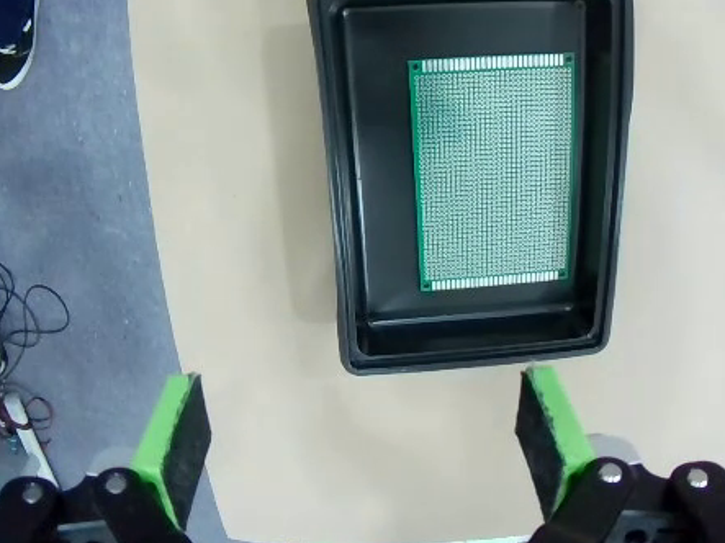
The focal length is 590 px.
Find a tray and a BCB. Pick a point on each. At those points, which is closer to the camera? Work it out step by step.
Tray: pixel (331, 164), depth ≈ 24.9 cm
BCB: pixel (493, 170), depth ≈ 28.1 cm
Compare the depths: 24.9 < 28.1
Answer: tray
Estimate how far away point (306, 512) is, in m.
0.37
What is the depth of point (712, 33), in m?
0.26
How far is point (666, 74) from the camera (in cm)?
26.3
